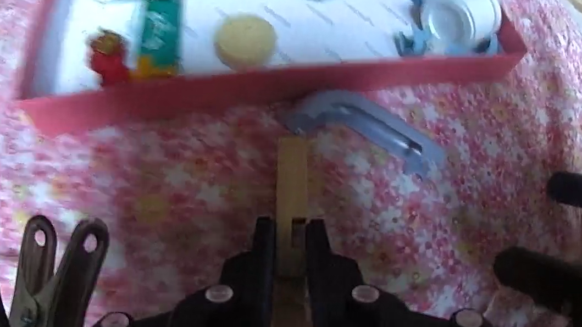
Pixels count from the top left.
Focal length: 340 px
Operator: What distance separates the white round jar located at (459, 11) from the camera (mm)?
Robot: 163 millimeters
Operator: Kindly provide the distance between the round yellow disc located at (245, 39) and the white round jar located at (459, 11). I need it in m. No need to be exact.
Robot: 0.12 meters
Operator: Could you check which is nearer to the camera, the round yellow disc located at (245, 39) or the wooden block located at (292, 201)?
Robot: the wooden block
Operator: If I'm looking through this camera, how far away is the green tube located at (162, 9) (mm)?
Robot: 161 millimeters
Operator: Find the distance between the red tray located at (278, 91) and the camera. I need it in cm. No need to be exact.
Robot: 15 centimeters
